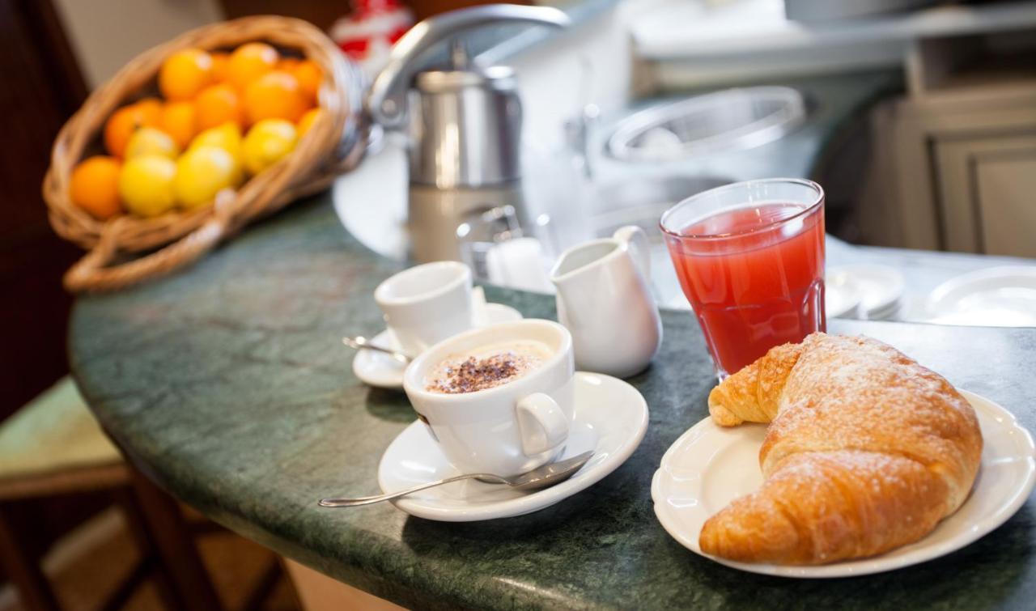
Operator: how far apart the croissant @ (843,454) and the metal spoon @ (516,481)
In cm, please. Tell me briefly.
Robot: Straight-line distance, the croissant @ (843,454) to the metal spoon @ (516,481): 18.2 centimetres.
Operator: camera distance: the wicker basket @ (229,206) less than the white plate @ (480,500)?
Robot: no
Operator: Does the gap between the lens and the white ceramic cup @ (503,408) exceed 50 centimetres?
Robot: yes
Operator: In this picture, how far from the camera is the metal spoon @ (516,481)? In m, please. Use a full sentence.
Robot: The depth of the metal spoon @ (516,481) is 0.793 metres.
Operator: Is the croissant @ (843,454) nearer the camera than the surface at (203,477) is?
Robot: yes
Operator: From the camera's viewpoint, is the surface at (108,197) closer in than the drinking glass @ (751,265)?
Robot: no
